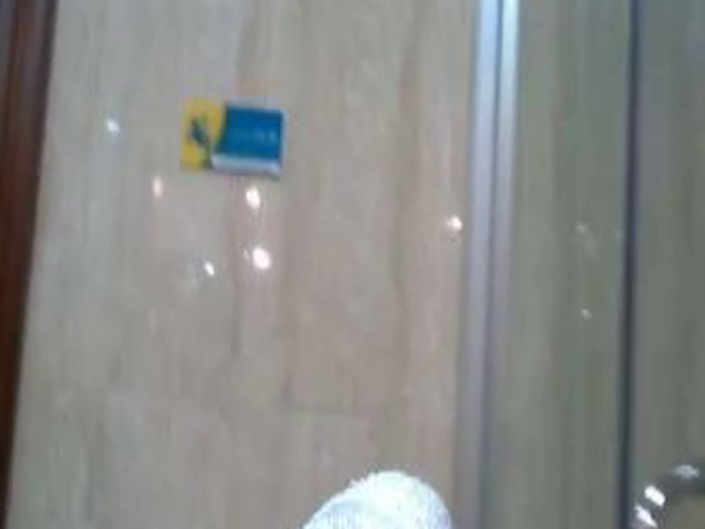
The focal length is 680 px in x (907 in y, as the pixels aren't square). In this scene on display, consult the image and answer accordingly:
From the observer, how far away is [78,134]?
2.659 ft

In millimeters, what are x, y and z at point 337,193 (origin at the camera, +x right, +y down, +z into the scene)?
(-15, -62, 814)

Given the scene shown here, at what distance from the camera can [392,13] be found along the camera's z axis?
854 millimetres

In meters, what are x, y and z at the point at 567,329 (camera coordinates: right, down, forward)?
(0.256, 0.057, 0.785)

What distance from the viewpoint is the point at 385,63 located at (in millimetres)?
842

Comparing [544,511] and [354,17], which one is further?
[354,17]

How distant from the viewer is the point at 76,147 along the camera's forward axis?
80.8 cm

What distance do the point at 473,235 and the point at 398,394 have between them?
0.17 meters

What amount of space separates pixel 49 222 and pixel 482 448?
1.727 feet

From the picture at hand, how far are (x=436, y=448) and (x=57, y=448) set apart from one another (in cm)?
42.5

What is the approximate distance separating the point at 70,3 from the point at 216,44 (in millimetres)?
172

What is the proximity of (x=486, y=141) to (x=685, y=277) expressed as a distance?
1.416 ft

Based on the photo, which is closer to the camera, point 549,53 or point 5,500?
point 5,500

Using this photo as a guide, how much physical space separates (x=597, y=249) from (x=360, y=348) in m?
0.29

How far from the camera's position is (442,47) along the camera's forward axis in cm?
85.0

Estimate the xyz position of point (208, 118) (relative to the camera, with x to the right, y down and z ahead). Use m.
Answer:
(-0.167, -0.127, 0.820)

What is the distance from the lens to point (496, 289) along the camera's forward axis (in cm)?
77.1

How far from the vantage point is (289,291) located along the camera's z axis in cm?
79.4

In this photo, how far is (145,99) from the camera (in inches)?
32.29

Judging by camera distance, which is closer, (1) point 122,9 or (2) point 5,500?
(2) point 5,500

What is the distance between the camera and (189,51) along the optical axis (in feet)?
2.73
